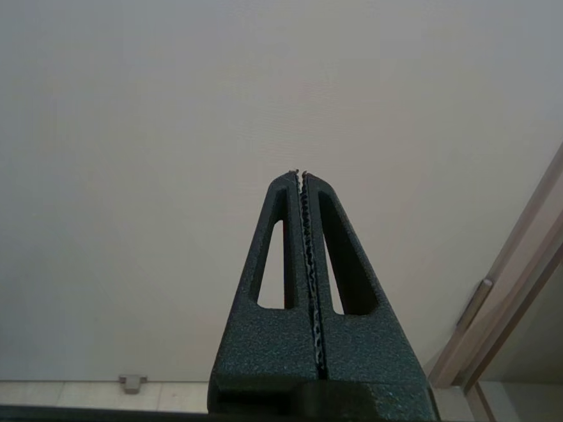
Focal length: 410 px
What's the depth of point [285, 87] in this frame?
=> It's roughly 45.8 centimetres from the lens.
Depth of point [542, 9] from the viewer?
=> Looks like 42.6 centimetres.
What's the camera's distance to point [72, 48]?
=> 41.8 centimetres from the camera.
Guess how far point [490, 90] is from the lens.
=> Its depth is about 47.5 centimetres.
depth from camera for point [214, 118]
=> Point [214, 118] sits about 47.5 centimetres away.
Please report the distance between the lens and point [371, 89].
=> The depth is 46.7 centimetres.
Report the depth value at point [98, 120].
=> Roughly 46.6 centimetres.
